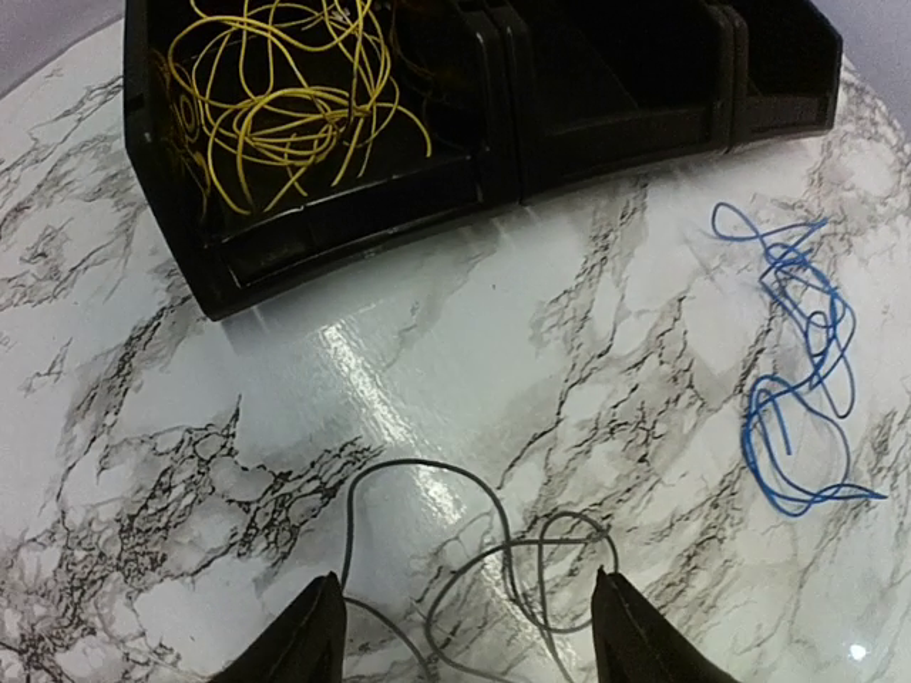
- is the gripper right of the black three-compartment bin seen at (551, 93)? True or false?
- false
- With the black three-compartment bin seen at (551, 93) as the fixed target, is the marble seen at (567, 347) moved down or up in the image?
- up
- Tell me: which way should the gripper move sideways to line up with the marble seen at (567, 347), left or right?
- right
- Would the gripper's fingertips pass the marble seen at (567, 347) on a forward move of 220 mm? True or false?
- true
